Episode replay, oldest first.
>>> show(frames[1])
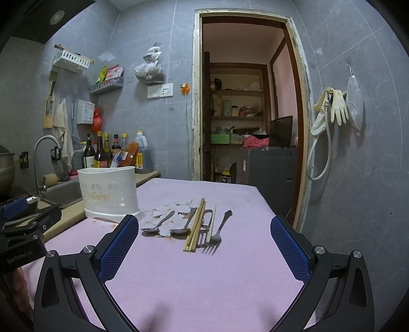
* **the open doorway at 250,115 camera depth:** 2024 mm
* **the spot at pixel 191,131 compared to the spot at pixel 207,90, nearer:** the spot at pixel 191,131
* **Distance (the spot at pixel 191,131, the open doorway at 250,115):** 1450 mm
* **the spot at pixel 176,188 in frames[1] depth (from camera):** 583 mm
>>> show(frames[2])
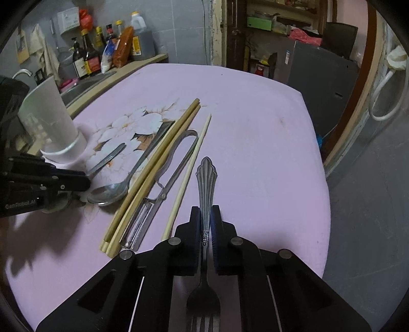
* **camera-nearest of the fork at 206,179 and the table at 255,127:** the fork
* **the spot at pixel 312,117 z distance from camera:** 859 mm
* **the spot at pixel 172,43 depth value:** 508 mm
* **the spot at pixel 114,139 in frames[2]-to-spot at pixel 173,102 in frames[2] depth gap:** 46 mm
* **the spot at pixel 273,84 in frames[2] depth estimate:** 296 mm
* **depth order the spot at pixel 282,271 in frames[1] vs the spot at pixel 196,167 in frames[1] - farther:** the spot at pixel 196,167 in frames[1]
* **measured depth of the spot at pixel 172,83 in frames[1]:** 847 mm
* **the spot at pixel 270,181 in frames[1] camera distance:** 1238 mm
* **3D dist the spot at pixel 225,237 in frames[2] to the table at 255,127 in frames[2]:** 162 mm
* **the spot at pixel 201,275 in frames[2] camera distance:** 99 mm
